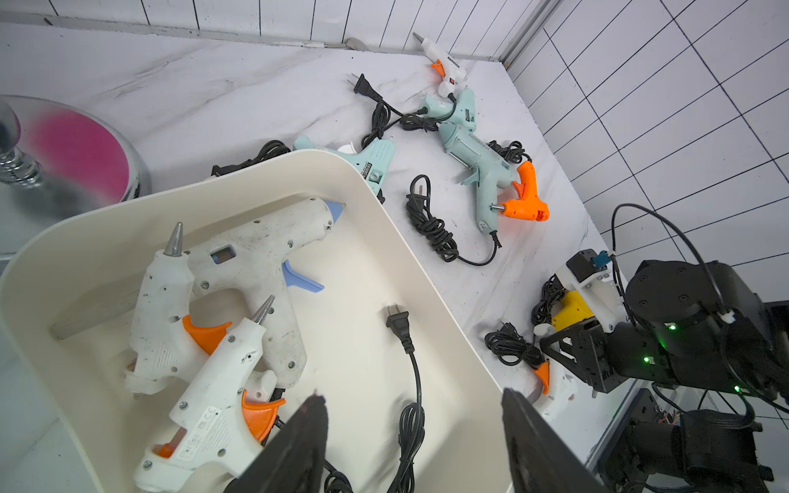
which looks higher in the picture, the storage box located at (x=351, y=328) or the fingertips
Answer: the storage box located at (x=351, y=328)
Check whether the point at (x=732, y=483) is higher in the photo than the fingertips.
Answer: no
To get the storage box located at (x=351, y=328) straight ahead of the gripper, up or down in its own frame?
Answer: down
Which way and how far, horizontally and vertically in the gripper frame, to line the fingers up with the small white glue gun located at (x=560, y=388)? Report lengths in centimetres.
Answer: right: 19.9 centimetres; down: 22.8 centimetres
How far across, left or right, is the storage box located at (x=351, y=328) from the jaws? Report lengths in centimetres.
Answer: left: 6.3 centimetres
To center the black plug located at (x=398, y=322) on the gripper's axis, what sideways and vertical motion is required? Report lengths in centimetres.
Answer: left: 1.0 centimetres; down: 12.9 centimetres
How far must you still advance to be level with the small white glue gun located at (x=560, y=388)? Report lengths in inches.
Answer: about 7.1 inches
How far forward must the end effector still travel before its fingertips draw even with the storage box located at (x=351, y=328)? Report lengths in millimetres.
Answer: about 177 millimetres
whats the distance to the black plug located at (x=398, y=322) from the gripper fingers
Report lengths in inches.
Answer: about 8.9 inches
